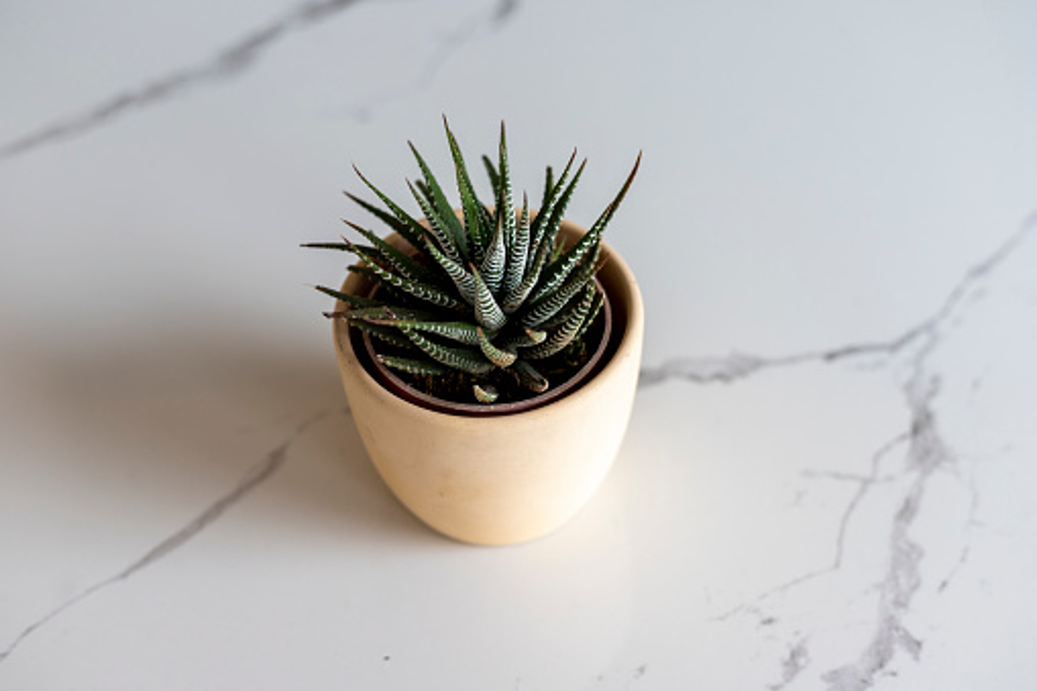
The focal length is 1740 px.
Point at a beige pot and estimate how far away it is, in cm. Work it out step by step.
Pixel: (502, 447)
Endpoints: (384, 475), (636, 386)
Size in pixels = sqrt((636 - 384)**2 + (475 - 386)**2) = 267 px
Real size ~ 7.3 cm
Depth = focal length * real size / size in pixels = 1740 * 7.3 / 267 = 47.6 cm
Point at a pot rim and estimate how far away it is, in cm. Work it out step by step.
Pixel: (528, 416)
Endpoints: (345, 380), (642, 323)
Size in pixels = sqrt((642 - 345)**2 + (380 - 323)**2) = 302 px
Real size ~ 8.3 cm
Depth = focal length * real size / size in pixels = 1740 * 8.3 / 302 = 47.8 cm
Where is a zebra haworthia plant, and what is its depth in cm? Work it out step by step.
Pixel: (475, 278)
Endpoints: (329, 314), (597, 257)
Size in pixels = sqrt((597 - 329)**2 + (314 - 257)**2) = 274 px
Real size ~ 7.4 cm
Depth = focal length * real size / size in pixels = 1740 * 7.4 / 274 = 47.0 cm
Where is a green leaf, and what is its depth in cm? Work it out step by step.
Pixel: (469, 198)
Endpoints: (445, 117), (481, 255)
Size in pixels = sqrt((481 - 445)**2 + (255 - 117)**2) = 143 px
Real size ~ 3.9 cm
Depth = focal length * real size / size in pixels = 1740 * 3.9 / 143 = 47.5 cm
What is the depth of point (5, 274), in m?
0.573
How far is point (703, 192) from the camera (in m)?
0.607
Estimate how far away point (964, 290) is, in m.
0.577
